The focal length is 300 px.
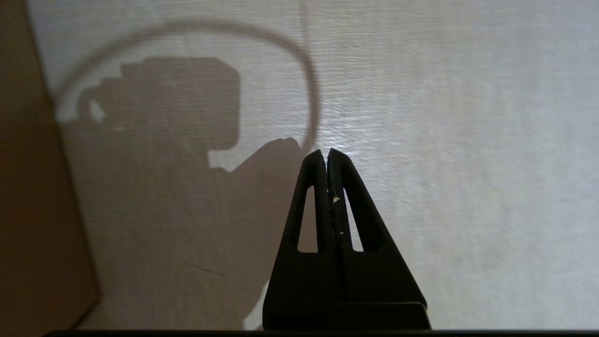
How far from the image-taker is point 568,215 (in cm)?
21.6

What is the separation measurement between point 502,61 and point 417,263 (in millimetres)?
145

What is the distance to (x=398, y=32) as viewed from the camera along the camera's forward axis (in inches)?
7.14

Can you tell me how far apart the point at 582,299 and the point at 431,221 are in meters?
0.142

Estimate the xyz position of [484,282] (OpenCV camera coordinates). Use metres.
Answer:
(0.130, 0.080, 0.212)

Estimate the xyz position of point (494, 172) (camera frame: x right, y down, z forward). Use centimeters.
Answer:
(13.2, 0.2, 20.4)

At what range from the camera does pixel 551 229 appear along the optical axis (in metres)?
0.215

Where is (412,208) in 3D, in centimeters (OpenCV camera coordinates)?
(7.3, 2.6, 19.7)

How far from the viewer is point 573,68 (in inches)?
8.02

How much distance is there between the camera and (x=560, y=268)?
0.220 m

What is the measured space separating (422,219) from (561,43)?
0.497 ft

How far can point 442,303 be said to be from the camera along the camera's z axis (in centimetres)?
20.8

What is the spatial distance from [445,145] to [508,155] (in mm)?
48

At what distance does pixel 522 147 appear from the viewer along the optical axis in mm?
205

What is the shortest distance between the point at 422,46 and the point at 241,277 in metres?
0.181

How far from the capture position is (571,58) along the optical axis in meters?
0.203

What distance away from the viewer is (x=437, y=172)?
0.647 feet

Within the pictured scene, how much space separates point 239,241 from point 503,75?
0.660 ft
